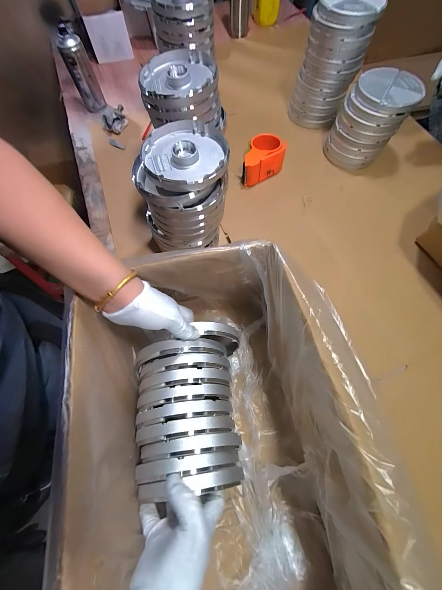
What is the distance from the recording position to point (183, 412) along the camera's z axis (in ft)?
0.991

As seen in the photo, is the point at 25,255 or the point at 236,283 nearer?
the point at 25,255

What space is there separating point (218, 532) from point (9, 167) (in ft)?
1.712

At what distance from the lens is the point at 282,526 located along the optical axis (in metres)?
0.351

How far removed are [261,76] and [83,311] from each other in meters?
0.914

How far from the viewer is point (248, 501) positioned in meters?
0.362

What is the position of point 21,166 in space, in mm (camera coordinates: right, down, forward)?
(-190, -122, 228)

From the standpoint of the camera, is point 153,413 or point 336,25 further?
point 336,25

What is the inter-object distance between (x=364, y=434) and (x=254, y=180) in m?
0.560

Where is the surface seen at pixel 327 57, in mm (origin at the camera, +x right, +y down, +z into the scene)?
(243, -541, 545)

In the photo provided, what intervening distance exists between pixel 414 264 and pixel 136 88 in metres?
0.945

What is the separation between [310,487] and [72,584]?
0.973 ft

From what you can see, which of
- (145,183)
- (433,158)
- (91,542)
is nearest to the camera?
(91,542)

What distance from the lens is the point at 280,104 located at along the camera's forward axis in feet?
2.391

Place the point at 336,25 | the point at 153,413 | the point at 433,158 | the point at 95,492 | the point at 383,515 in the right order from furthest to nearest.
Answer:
the point at 433,158
the point at 336,25
the point at 153,413
the point at 95,492
the point at 383,515

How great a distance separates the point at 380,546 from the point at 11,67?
157.6 cm

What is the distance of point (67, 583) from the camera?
0.641 ft

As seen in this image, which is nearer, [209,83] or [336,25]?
[209,83]

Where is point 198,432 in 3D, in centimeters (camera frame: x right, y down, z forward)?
(-2.8, 17.0, 29.6)

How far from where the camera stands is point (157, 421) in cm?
30.3

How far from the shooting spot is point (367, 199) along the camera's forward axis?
574 mm

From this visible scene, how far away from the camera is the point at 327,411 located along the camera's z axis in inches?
10.04

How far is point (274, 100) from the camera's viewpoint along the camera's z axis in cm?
74.2
